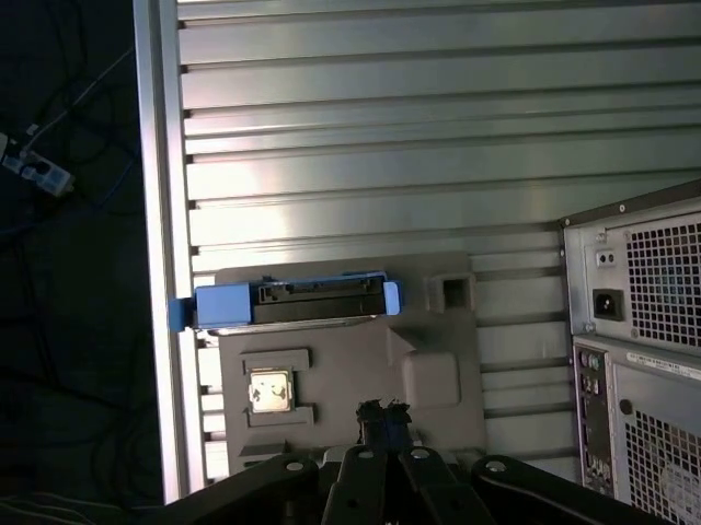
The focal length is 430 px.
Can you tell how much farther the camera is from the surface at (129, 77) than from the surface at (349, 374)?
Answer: 80.8 centimeters
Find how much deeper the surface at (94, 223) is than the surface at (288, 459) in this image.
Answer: 103.7 centimeters
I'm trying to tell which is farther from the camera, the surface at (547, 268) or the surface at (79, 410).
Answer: the surface at (79, 410)
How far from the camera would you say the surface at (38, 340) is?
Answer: 112.8 centimeters
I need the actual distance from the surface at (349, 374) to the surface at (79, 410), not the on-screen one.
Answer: 108.8 centimeters
